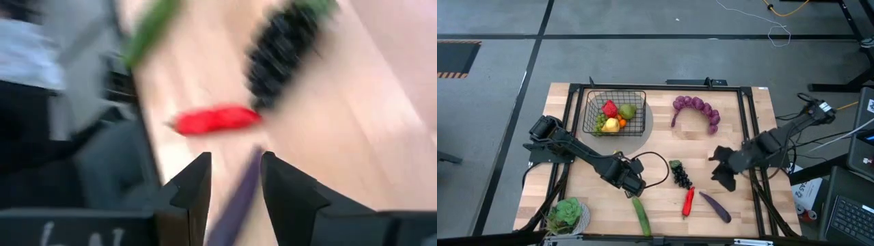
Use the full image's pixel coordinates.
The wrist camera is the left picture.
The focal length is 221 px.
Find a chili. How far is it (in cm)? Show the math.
Pixel: (215, 120)
Edge pixels: (213, 106), (217, 132)
Span in pixels = sqrt((217 - 213)^2 + (132 - 106)^2) = 26 px
Actual span: about 3.5 cm
Distance = focal length * actual span / span in pixels = 221 * 3.5 / 26 = 29.8 cm
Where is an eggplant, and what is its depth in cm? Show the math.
Pixel: (238, 198)
Edge pixels: (231, 196), (251, 205)
Span in pixels = sqrt((251 - 231)^2 + (205 - 196)^2) = 22 px
Actual span: about 2.7 cm
Distance = focal length * actual span / span in pixels = 221 * 2.7 / 22 = 27.1 cm
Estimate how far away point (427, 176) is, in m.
0.201
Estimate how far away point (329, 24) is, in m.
0.253
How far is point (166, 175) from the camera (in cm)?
35.5
